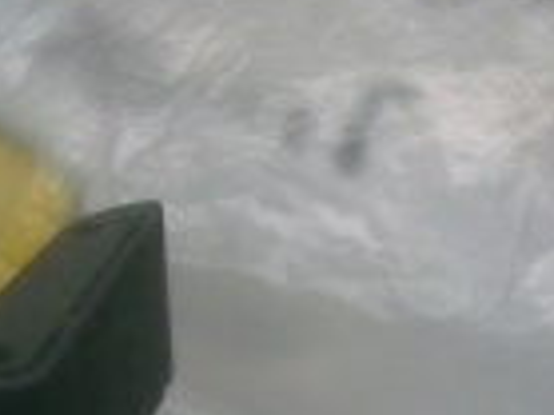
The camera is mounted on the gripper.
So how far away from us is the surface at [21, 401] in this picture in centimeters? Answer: roughly 6.8 cm
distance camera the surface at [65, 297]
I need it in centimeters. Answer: roughly 8.0 cm
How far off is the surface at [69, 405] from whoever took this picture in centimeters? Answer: roughly 7.3 cm
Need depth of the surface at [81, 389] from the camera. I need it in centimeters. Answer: roughly 7.6 cm
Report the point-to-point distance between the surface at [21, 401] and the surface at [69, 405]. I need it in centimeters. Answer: roughly 0.6 cm
